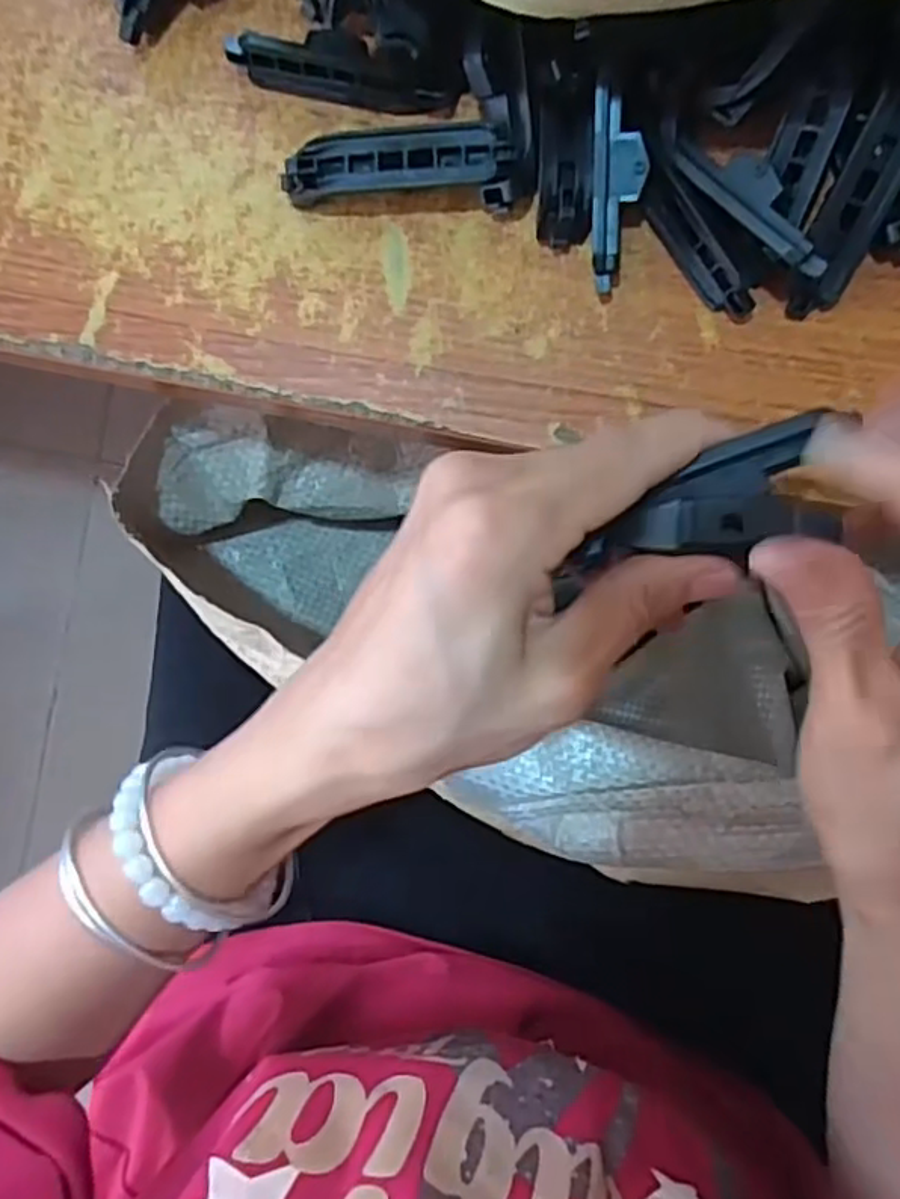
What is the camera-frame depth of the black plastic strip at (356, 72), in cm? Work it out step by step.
Edges: (224, 44), (459, 90)
Actual size parallel to the image plane ≈ 7.9 cm
Apparent size = √((459 − 224)² + (90 − 44)²) = 239 px
Focal length ≈ 840 px
Depth = focal length × actual size / apparent size = 840 × 7.9 / 239 = 27.8 cm
